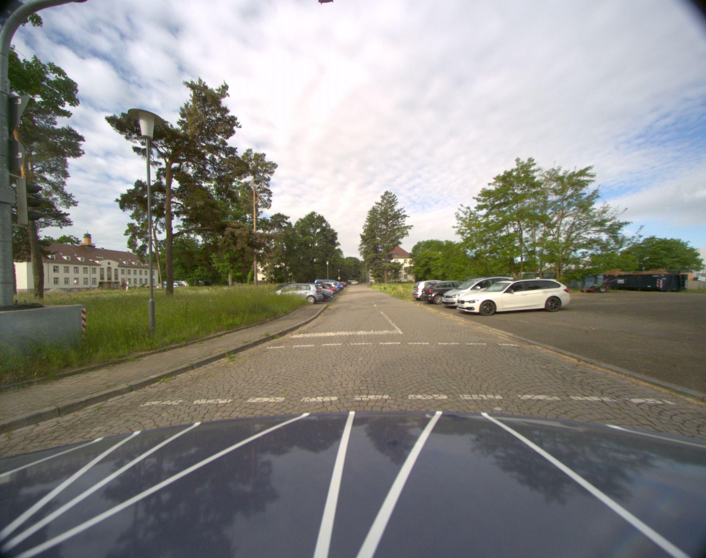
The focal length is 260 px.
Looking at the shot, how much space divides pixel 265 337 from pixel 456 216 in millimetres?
19380

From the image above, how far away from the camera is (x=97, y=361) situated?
4.76m

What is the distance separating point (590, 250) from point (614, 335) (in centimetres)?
1944

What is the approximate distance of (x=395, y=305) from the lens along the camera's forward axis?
650 inches

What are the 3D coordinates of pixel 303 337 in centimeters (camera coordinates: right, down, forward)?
(-159, 186, 812)

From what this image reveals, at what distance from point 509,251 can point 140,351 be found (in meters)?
19.8

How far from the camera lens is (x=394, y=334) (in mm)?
7801

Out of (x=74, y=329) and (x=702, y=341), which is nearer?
(x=74, y=329)

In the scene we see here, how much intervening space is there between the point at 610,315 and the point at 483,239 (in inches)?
440

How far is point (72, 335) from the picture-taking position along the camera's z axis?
4809mm

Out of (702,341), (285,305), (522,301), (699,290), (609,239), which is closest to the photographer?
(702,341)

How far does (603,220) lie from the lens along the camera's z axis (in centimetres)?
1974

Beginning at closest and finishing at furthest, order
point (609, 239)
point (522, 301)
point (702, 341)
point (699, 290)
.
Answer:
point (702, 341), point (522, 301), point (609, 239), point (699, 290)

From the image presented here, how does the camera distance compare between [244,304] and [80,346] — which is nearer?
[80,346]

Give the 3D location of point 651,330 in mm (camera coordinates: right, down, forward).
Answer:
(8507, 1470, 7324)

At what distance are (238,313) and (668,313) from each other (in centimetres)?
1598

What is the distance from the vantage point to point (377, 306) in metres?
16.1

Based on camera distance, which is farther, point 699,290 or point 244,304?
point 699,290

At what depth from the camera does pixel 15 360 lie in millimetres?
4005

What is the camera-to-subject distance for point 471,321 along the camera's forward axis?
10.2m

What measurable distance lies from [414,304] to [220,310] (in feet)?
41.4

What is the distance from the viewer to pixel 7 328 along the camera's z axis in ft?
13.2

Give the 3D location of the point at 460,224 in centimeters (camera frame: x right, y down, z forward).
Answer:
(807, -407, 1940)
